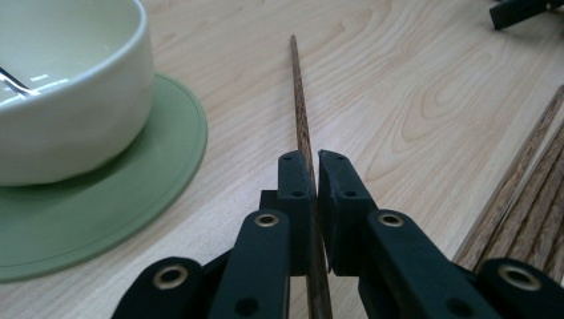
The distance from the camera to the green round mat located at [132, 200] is 147 mm.
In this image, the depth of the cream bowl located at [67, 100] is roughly 102 mm.
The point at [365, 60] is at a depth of 248 mm.
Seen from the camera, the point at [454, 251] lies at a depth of 139 mm.
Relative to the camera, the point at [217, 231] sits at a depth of 142 mm.
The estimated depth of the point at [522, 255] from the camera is 138 mm.
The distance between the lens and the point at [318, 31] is 279 mm.
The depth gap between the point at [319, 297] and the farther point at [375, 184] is 85 mm.
